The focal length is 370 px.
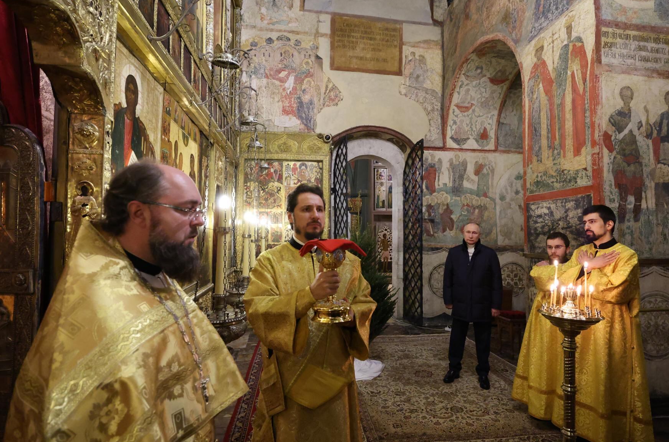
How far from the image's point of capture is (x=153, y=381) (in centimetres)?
117

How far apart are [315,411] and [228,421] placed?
2215 mm

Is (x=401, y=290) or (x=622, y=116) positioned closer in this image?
(x=622, y=116)

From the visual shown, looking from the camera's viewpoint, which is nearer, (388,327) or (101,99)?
(101,99)

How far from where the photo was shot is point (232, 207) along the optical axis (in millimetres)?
8097

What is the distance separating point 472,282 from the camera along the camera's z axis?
5070 millimetres

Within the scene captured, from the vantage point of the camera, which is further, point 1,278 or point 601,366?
point 601,366

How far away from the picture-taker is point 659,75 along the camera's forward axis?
4.97 meters

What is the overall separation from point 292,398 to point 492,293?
3711 mm

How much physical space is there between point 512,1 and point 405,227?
531 centimetres

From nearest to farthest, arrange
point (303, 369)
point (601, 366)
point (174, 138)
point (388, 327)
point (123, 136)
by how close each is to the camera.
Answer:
point (303, 369) → point (123, 136) → point (601, 366) → point (174, 138) → point (388, 327)

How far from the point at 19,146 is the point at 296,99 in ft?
27.7

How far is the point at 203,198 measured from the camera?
5485 mm

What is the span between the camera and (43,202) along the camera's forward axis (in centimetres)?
184

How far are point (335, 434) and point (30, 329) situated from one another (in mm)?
1721

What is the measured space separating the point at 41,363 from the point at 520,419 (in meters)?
4.45

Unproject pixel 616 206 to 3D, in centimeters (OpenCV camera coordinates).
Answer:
(368, -19, 478)

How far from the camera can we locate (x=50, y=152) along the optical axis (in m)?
2.26

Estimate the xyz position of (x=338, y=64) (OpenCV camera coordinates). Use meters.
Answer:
(0.11, -4.16, 9.92)

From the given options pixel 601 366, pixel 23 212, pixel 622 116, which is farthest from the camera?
pixel 622 116

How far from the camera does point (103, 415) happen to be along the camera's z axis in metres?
1.05

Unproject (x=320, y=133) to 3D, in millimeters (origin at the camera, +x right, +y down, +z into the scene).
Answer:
(-366, -2306, 9745)

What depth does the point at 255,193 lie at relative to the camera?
9.32 metres
